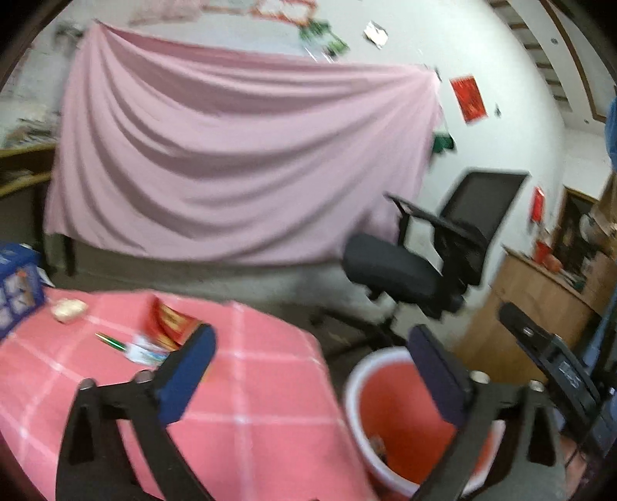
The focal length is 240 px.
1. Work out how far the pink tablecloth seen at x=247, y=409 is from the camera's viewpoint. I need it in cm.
19.4 centimetres
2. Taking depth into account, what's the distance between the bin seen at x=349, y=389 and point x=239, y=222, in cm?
82.9 centimetres
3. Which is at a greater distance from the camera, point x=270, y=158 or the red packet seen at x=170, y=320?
point x=270, y=158
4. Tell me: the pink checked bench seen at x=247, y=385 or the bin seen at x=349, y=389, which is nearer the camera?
the pink checked bench
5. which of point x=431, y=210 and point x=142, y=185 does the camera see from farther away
point x=431, y=210
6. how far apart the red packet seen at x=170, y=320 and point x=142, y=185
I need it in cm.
80.9 centimetres
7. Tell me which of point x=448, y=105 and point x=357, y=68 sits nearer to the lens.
point x=357, y=68
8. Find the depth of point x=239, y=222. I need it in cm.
95.2 centimetres
